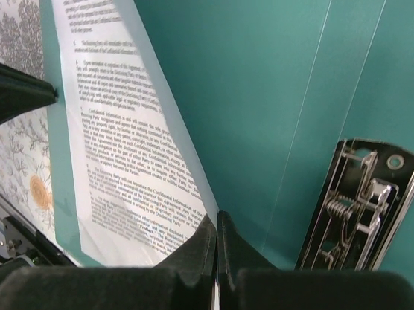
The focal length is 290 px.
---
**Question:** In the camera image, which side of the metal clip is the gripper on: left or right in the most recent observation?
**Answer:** left

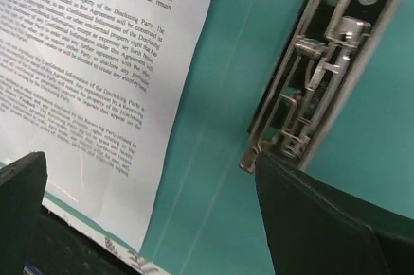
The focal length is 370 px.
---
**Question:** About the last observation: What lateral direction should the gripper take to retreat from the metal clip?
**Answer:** left

